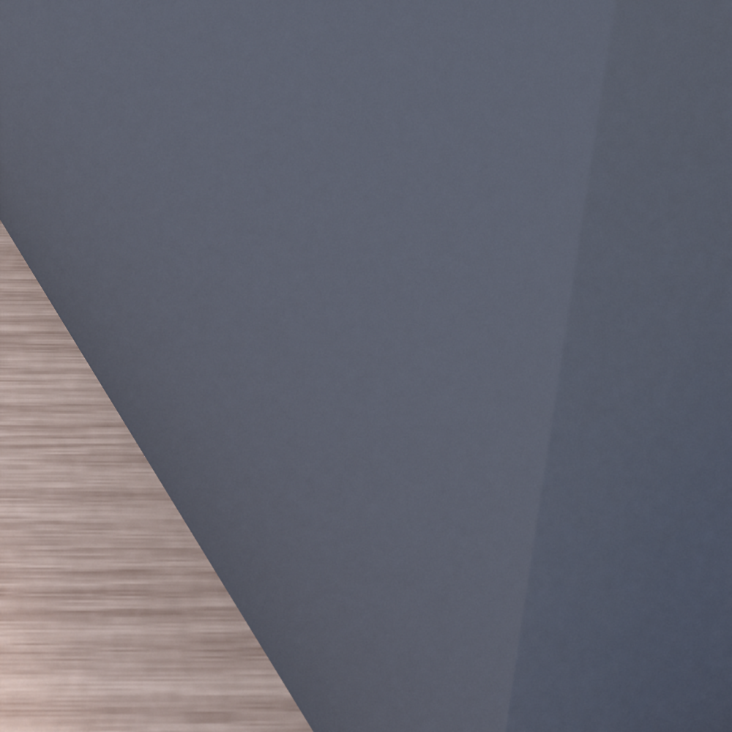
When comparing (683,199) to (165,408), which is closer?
(683,199)

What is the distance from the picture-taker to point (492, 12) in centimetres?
17.6

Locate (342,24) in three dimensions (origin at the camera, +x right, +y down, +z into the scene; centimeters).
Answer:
(-0.3, -4.7, 21.3)

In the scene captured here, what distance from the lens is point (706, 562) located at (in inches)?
9.28

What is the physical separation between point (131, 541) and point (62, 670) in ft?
0.133

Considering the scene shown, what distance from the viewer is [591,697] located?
0.244m

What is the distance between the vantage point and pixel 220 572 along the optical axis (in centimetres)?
36.0

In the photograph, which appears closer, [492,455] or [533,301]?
[533,301]

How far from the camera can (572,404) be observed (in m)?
0.193

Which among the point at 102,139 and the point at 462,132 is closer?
the point at 462,132

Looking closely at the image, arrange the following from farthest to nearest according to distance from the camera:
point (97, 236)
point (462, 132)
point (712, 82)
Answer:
point (97, 236)
point (462, 132)
point (712, 82)

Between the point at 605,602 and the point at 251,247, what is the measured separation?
92 mm

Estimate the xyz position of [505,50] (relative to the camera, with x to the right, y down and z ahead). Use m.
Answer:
(0.016, -0.036, 0.176)

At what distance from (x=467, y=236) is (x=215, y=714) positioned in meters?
0.171

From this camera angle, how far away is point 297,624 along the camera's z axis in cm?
31.8

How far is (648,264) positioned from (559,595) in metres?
0.058

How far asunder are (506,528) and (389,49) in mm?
68

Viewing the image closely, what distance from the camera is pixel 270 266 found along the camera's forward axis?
0.268m

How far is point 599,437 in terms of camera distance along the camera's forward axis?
20.1cm

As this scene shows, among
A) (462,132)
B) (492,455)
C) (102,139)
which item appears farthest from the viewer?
(102,139)

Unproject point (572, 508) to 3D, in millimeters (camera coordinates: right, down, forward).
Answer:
(28, 19, 208)

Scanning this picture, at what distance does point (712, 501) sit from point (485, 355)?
4.6 cm

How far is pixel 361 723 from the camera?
0.983 ft
